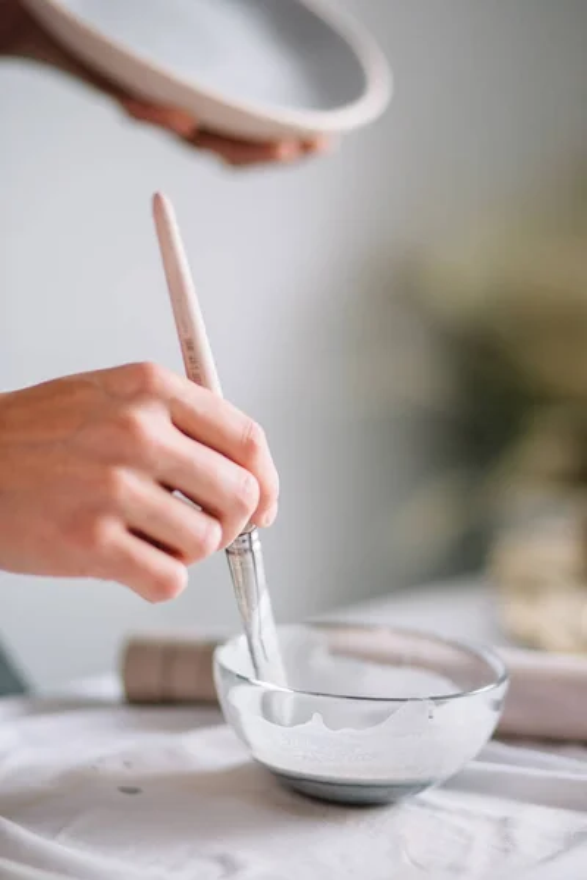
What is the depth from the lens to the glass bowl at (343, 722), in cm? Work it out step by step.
Edges: (213, 678), (503, 704)
Actual span across the view ~ 10.8 cm
Span in pixels = sqrt((503 - 213)**2 + (704 - 678)**2) = 291 px
Focal length ~ 1770 px
Depth = focal length * actual span / span in pixels = 1770 * 10.8 / 291 = 65.7 cm
